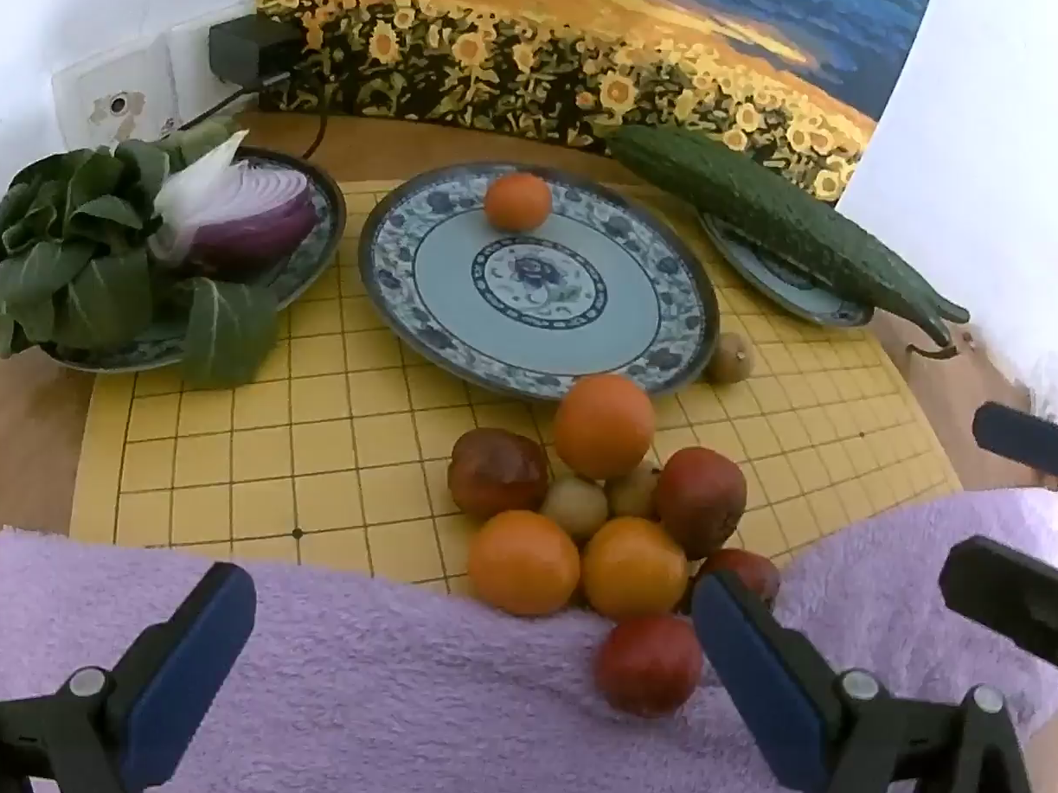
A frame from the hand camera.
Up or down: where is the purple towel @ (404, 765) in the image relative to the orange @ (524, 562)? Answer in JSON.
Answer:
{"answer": "down"}
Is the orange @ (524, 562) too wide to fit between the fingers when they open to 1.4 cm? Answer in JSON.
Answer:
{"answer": true}
